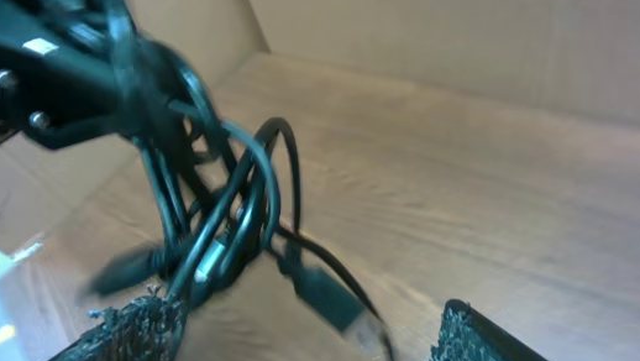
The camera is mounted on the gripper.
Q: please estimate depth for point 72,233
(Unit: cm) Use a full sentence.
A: The distance between the lens and point 72,233 is 81.7 centimeters.
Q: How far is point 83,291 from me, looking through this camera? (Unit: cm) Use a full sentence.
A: The camera is separated from point 83,291 by 69.8 centimeters.
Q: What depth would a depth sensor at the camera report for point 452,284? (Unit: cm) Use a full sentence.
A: Point 452,284 lies at roughly 50.8 centimeters from the camera.
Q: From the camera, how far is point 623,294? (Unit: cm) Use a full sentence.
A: Along the camera's viewing axis, point 623,294 is 44.4 centimeters out.
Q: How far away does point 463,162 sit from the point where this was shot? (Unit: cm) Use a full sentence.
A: Seen from the camera, point 463,162 lies at a depth of 62.7 centimeters.
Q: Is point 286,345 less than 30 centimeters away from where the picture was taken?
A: no
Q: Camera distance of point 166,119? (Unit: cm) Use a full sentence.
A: From the lens, point 166,119 is about 14.1 centimeters away.
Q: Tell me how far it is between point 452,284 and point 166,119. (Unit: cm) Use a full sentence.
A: Going straight from point 452,284 to point 166,119 covers 45.5 centimeters.
